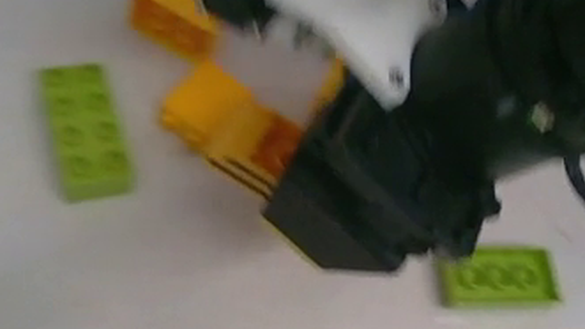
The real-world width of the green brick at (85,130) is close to 3.0 cm.
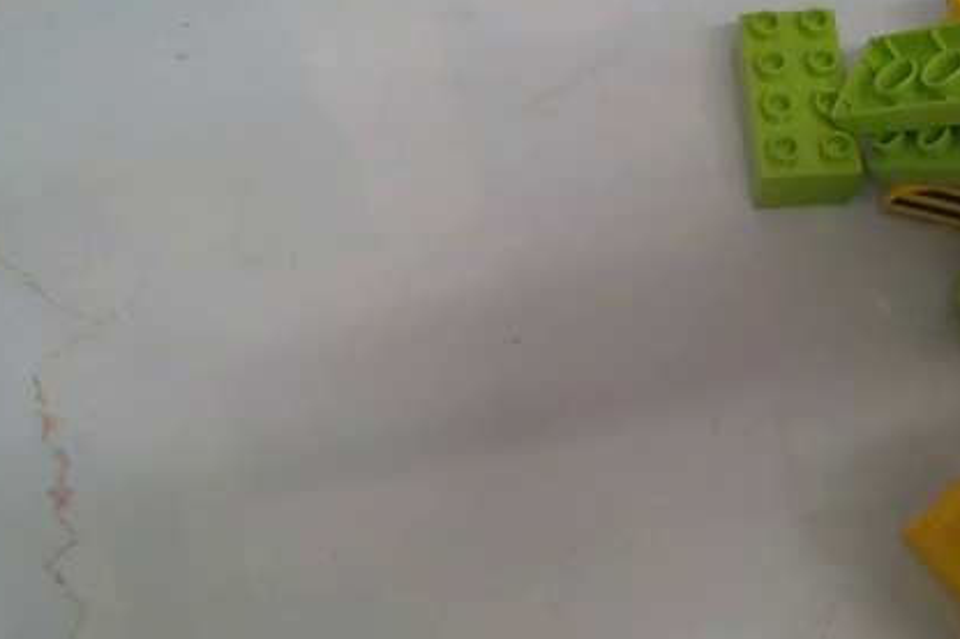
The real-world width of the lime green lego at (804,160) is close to 2.8 cm.
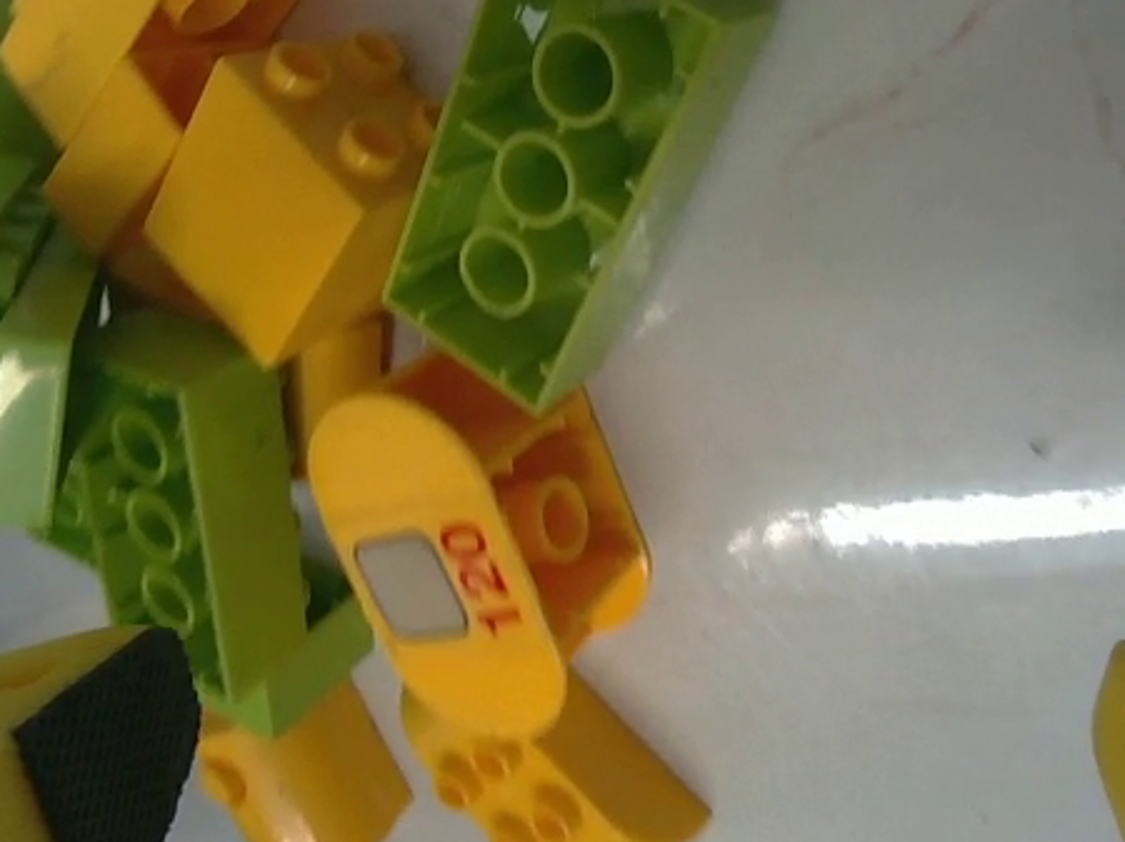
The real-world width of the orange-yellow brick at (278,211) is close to 3.5 cm.
